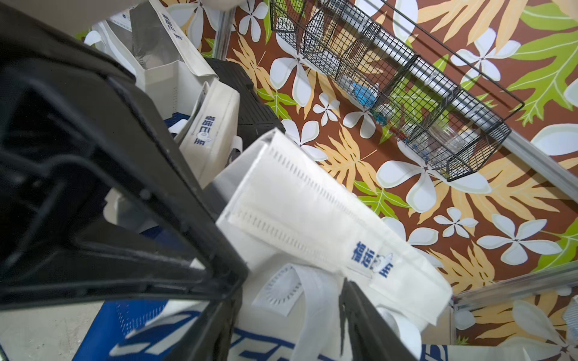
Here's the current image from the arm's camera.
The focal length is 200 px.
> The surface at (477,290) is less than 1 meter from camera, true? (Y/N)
Y
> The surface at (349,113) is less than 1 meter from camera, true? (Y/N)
Y
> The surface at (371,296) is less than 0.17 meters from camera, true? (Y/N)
Y
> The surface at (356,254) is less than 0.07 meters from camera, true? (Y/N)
N
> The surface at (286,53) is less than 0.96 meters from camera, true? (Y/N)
Y
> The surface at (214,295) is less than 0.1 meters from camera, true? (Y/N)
Y
